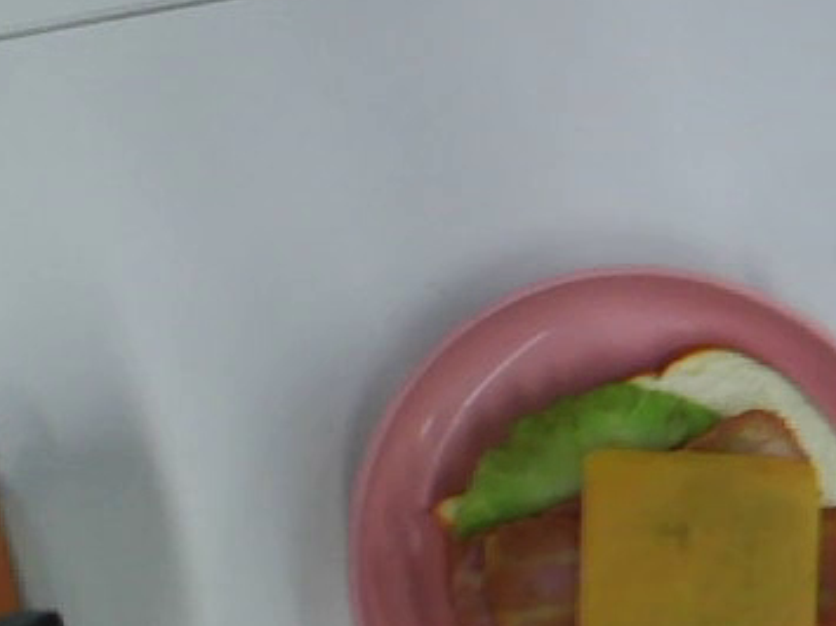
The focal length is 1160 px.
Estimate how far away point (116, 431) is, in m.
0.394
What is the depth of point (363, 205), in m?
0.425
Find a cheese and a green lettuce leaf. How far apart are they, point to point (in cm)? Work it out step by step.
Cheese: pixel (702, 540), depth ≈ 38.2 cm
Green lettuce leaf: pixel (528, 474), depth ≈ 38.5 cm
Gap across the image ≈ 6.1 cm
Depth gap = 38.5 - 38.2 = 0.3 cm
Distance = sqrt(gap across the image^2 + depth gap^2) = sqrt(6.1^2 + 0.3^2) = 6.1 cm
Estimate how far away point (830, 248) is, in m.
0.453
